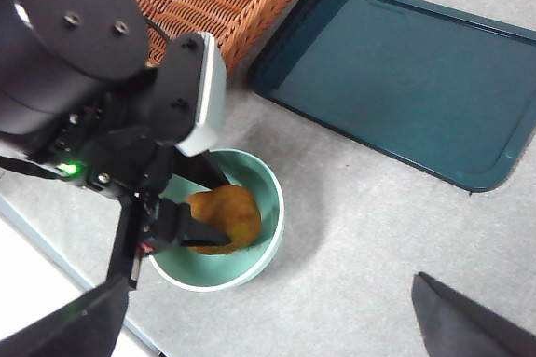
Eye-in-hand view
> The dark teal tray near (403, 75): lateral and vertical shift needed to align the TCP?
12.6 cm right, then 2.5 cm up
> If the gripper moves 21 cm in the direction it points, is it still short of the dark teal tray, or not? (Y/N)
Y
